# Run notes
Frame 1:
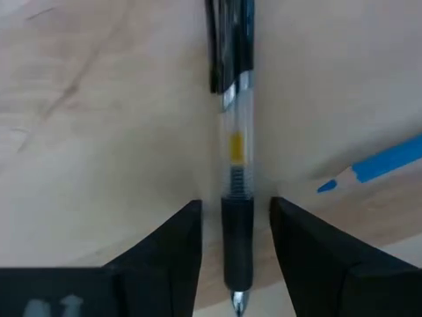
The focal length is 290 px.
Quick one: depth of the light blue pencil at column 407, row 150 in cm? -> The light blue pencil at column 407, row 150 is at a depth of 10.1 cm.
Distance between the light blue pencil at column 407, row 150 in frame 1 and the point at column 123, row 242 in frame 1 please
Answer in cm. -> Going straight from the light blue pencil at column 407, row 150 in frame 1 to the point at column 123, row 242 in frame 1 covers 11.4 cm.
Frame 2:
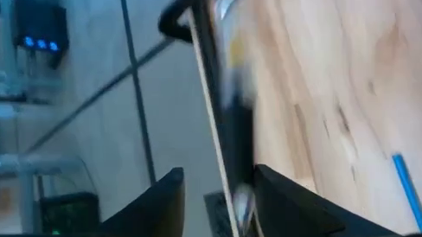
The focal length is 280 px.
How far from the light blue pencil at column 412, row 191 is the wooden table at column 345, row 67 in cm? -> The distance from the wooden table at column 345, row 67 to the light blue pencil at column 412, row 191 is 14.1 cm.
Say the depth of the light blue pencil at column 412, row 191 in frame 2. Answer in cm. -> In camera coordinates, the light blue pencil at column 412, row 191 in frame 2 has a depth of 27.6 cm.
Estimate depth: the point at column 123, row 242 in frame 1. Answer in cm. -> The point at column 123, row 242 in frame 1 sits 11.6 cm from the camera.
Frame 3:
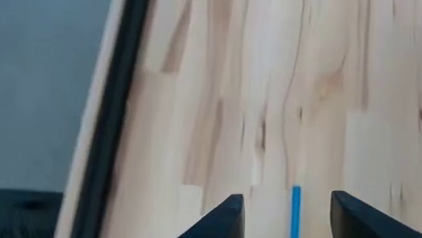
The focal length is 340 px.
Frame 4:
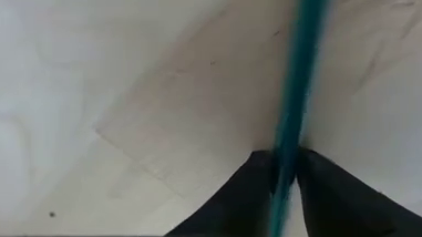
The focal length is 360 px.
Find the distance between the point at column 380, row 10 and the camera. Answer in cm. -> The z-distance from the camera to the point at column 380, row 10 is 7.2 cm.
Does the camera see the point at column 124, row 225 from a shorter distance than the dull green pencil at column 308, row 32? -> No.
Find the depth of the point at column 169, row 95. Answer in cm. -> The point at column 169, row 95 lies at roughly 9.0 cm from the camera.
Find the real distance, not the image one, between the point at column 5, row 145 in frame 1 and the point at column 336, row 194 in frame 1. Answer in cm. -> The direct distance between the point at column 5, row 145 in frame 1 and the point at column 336, row 194 in frame 1 works out to 12.6 cm.
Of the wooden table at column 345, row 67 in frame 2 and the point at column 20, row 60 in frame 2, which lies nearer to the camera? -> Looking at the wooden table at column 345, row 67 in frame 2 and the point at column 20, row 60 in frame 2, what sits nearer the lens is the wooden table at column 345, row 67 in frame 2.
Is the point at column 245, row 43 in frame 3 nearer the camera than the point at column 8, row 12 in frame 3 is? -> Yes.
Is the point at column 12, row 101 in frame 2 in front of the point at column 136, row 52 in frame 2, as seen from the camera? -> No.
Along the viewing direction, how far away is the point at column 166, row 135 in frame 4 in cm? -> The camera's distance to the point at column 166, row 135 in frame 4 comes out to 9.6 cm.
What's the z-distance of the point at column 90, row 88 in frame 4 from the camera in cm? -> The range from the camera to the point at column 90, row 88 in frame 4 is 9.4 cm.
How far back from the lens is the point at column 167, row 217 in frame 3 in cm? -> From where the picture was taken, the point at column 167, row 217 in frame 3 is about 32.6 cm away.
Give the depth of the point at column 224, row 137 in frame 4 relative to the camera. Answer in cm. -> The estimated depth of the point at column 224, row 137 in frame 4 from the camera is 9.3 cm.
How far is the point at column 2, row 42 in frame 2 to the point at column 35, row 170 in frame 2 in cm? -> Measured point to point, the point at column 2, row 42 in frame 2 and the point at column 35, row 170 in frame 2 are 149.7 cm apart.
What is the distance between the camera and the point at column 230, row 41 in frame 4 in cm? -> The point at column 230, row 41 in frame 4 has a depth from the camera of 8.0 cm.
